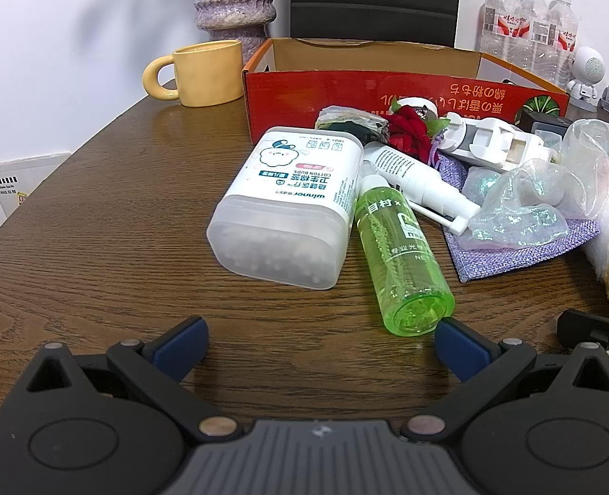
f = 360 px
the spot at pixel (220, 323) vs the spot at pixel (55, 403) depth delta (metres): 0.107
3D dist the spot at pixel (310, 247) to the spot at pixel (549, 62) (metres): 0.672
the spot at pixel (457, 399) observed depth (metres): 0.067
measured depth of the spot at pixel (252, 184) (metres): 0.170
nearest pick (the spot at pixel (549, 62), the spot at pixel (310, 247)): spot at pixel (310, 247)
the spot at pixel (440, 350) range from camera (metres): 0.132
